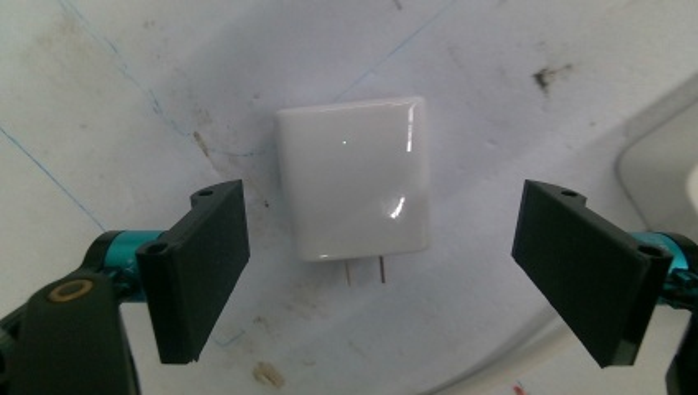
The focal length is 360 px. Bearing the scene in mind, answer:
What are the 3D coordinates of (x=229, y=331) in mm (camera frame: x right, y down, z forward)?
(-51, 57, 153)

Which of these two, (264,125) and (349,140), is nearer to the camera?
(349,140)

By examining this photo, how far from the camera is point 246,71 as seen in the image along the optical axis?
0.415 ft

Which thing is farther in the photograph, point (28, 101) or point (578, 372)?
point (578, 372)

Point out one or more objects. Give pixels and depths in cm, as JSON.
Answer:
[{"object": "white charger plug", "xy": [354, 176], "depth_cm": 10.7}, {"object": "power strip", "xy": [662, 165], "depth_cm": 11.3}, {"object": "white mat", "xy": [124, 73], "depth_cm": 12.7}]

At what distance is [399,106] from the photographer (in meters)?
0.10

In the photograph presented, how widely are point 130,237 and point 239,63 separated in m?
0.07

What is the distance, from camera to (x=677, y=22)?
12.0cm

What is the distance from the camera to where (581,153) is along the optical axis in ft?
0.43

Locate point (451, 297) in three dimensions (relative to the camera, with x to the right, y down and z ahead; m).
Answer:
(0.042, 0.041, 0.147)

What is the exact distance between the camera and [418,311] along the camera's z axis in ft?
0.49

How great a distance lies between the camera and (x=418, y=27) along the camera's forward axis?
0.401ft

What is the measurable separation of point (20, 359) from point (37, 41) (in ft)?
0.41

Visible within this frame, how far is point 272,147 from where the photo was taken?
133mm

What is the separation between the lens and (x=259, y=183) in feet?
0.45

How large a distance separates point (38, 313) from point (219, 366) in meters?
0.11

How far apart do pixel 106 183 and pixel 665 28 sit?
0.21m

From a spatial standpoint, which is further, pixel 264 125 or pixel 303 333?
pixel 303 333
